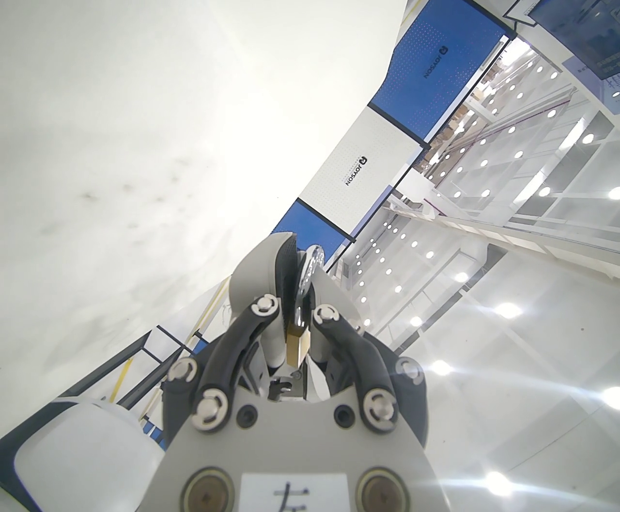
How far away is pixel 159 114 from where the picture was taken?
0.12m

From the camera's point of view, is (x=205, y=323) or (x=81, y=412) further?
(x=205, y=323)

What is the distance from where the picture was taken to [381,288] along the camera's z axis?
11.88 meters

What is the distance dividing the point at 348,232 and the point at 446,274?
834.1 cm

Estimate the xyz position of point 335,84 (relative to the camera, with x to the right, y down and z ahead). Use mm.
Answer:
(45, -220, 287)

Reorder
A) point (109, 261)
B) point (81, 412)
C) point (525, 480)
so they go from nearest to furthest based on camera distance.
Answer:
point (109, 261), point (81, 412), point (525, 480)

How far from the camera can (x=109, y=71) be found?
8.3 cm

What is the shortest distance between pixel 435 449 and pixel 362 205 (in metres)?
7.66

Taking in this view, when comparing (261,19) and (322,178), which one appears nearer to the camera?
(261,19)

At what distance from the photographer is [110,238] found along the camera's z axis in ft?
0.47

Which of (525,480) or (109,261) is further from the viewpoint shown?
(525,480)

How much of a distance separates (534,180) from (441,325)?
5.91 meters

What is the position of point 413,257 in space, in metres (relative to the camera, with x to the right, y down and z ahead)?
(5.540, 0.013, 11.306)

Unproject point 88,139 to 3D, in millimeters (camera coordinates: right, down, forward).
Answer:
(-91, -50, 93)

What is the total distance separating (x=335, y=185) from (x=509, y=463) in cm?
715.6

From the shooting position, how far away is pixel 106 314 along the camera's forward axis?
20.9 centimetres

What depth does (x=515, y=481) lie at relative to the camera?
4292 millimetres

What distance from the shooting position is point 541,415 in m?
4.54

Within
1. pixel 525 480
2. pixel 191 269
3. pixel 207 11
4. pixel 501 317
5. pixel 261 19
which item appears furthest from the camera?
pixel 501 317

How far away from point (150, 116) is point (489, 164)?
43.398 ft

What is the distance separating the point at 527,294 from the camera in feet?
20.48

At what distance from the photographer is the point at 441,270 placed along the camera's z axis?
9.66 meters

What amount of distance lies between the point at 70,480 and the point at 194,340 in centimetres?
488.6
